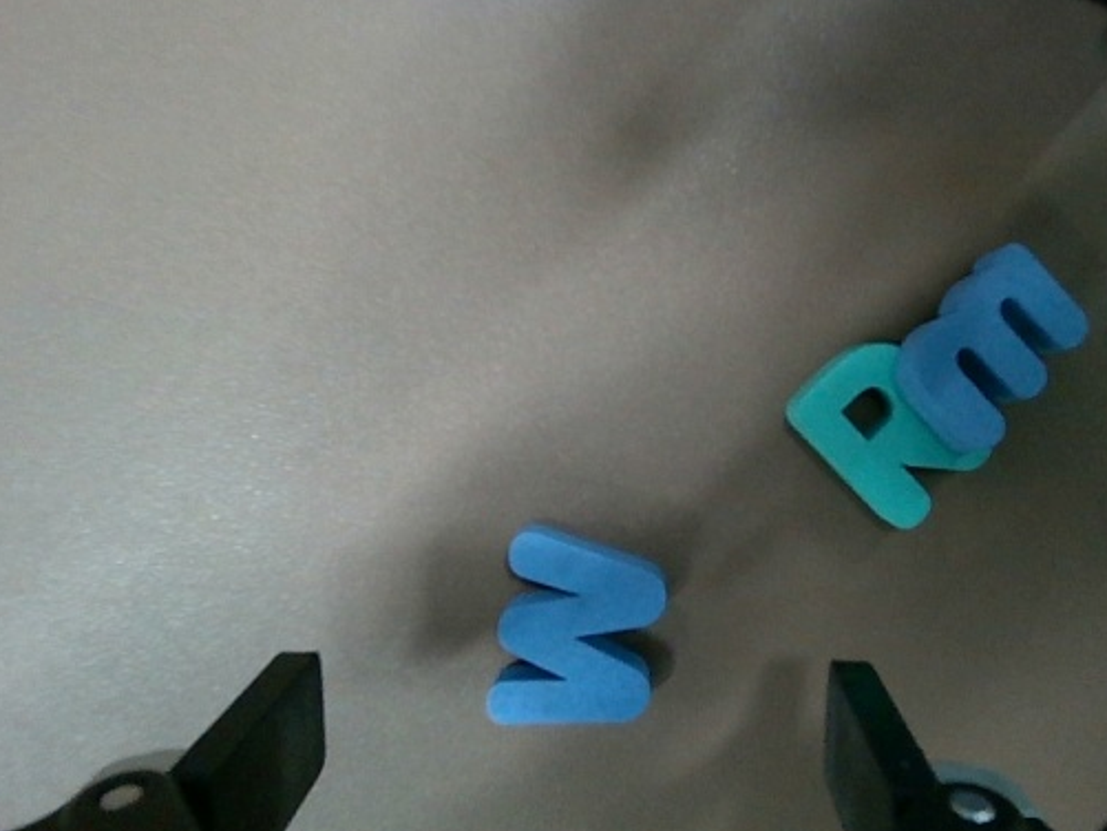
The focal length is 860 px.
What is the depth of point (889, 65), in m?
0.16
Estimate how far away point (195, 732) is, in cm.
17.1
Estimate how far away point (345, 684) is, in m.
0.17
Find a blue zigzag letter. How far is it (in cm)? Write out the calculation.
Pixel: (575, 677)
Edge pixels: (567, 721), (592, 544)
Span in pixels = sqrt((592 - 567)^2 + (721 - 544)^2) = 179 px
Real span ≈ 3.5 cm
Distance = focal length * real span / span in pixels = 860 * 3.5 / 179 = 16.8 cm
